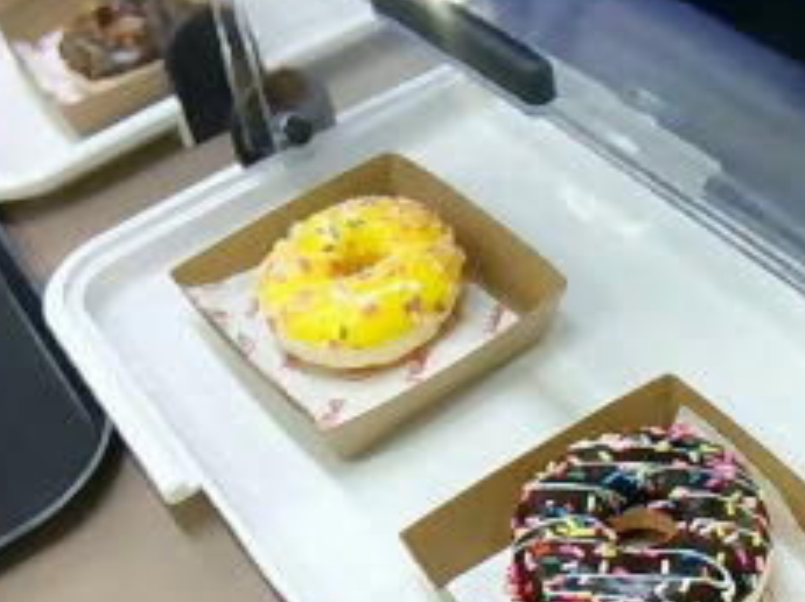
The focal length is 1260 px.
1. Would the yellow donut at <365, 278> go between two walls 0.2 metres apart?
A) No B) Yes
B
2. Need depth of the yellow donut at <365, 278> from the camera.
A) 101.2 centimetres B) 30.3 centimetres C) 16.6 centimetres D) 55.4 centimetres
D
